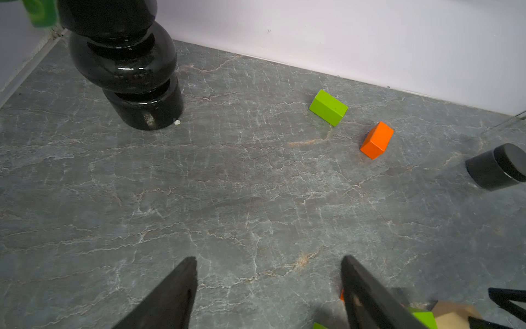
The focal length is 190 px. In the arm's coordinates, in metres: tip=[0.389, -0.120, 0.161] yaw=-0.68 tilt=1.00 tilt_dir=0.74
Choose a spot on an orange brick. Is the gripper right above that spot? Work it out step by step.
Orange brick: at (373, 147)
Going straight down, the gripper lands at: (237, 271)
Gap right in the image ~ 0.220 m
Gap up in the image ~ 0.174 m
Image right, in the arm's axes = (cos(yaw), sin(yaw)) = (cos(-0.68), sin(-0.68)) = (0.778, -0.629)
Image up, in the arm's axes = (-sin(yaw), cos(yaw)) = (0.629, 0.778)
Move = gap right * image right + gap up * image up = 0.220 * (0.778, -0.629) + 0.174 * (0.629, 0.778) = (0.281, -0.003) m
Goal = tip + move = (0.389, -0.120) + (0.281, -0.003) = (0.670, -0.123) m
Length of the move = sqrt(0.281**2 + (-0.003)**2) = 0.281 m
Lined up (within 0.02 m)? 0.281 >= 0.02, so no
